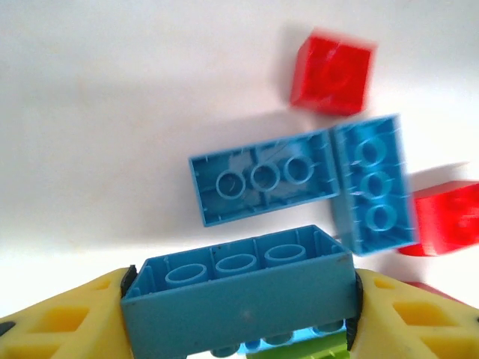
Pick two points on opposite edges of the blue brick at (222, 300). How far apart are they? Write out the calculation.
Real span ≈ 6.2 cm
Edges: (125, 320), (354, 273)
Span in the image = √((354 - 125)² + (320 - 273)²) = 234 px
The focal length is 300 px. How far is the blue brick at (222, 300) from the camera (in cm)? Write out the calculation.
Depth = focal length · real span / span in the image = 300 · 6.2 / 234 = 7.9 cm
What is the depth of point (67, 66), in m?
0.141
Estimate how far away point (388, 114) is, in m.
0.164
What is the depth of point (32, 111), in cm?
13.9
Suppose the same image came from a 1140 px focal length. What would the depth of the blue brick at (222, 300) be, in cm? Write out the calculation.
Depth = focal length · real span / span in the image = 1140 · 6.2 / 234 = 30.2 cm
